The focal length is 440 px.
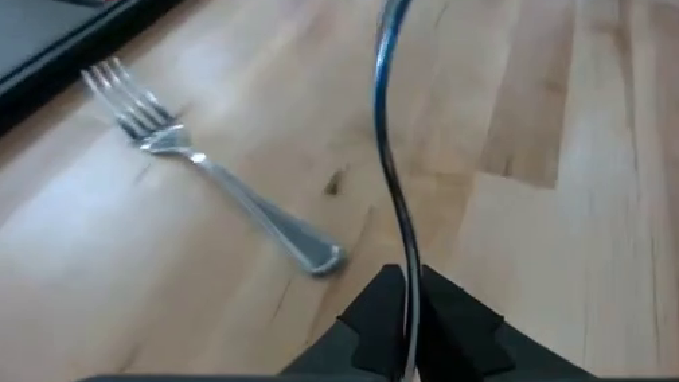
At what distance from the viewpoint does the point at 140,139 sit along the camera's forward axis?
27.6 cm

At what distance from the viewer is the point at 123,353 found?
0.187 m

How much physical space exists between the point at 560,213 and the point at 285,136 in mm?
164

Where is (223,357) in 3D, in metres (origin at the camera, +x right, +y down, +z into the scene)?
(-0.048, 0.069, 0.183)

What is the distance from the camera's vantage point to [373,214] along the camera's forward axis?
0.752 feet

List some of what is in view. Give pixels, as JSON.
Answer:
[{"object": "silver fork", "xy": [381, 120]}]

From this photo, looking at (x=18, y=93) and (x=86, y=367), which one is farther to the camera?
(x=18, y=93)

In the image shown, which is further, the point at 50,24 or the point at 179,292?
the point at 50,24

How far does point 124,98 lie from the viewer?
30.4 cm

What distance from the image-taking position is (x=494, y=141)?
262 mm

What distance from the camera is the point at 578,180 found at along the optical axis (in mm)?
238

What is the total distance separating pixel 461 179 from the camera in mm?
243

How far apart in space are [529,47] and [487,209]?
0.171 m

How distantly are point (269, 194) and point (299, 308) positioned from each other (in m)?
0.071

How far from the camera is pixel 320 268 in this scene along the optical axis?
20.7cm

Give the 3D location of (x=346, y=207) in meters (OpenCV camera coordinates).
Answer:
(0.004, 0.009, 0.233)

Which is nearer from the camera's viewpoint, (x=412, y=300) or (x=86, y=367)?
(x=412, y=300)

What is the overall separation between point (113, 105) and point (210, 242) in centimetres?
14.2
